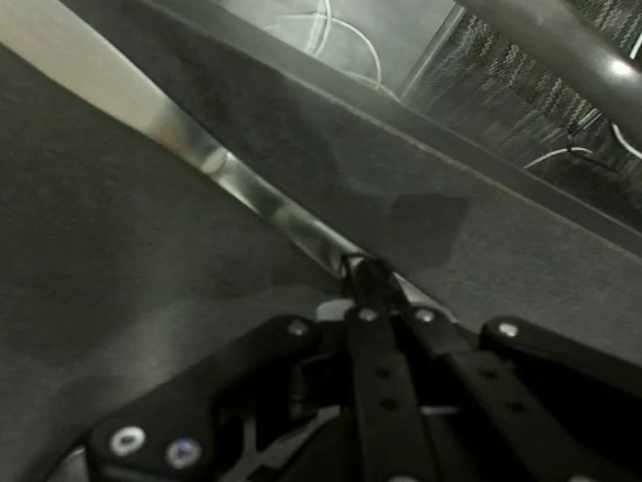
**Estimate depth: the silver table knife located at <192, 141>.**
about 137 mm

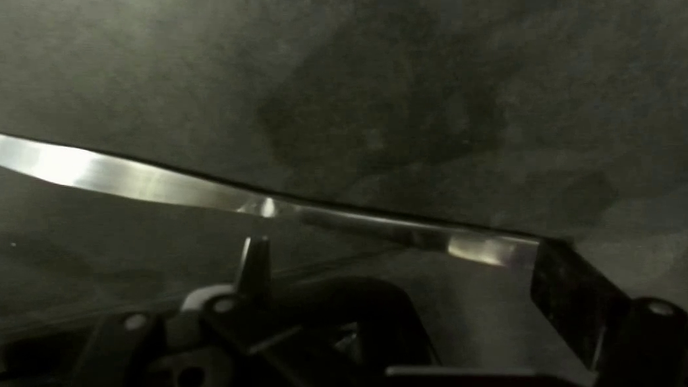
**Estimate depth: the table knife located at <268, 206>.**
about 172 mm

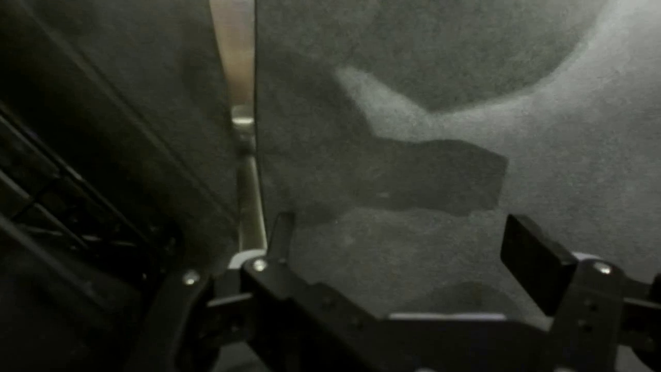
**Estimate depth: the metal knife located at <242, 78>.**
about 165 mm

